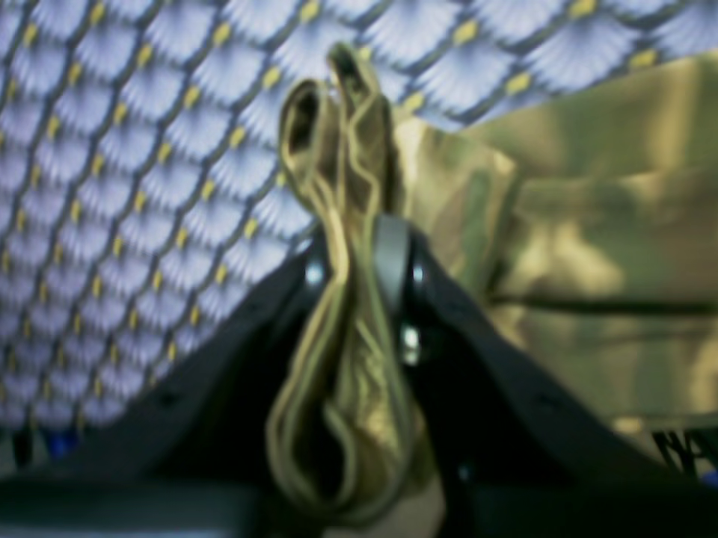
<question>Distance between point (194, 199) and point (237, 293) please
a) 5cm
b) 8cm
c) 3cm
d) 14cm</question>
<answer>a</answer>
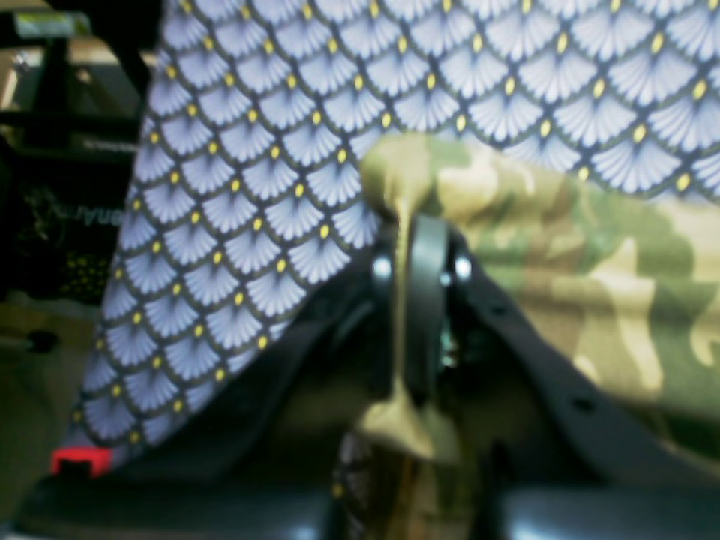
<question>Distance between point (664, 312) and point (186, 99) please
a) 27cm
b) 41cm</question>
<answer>a</answer>
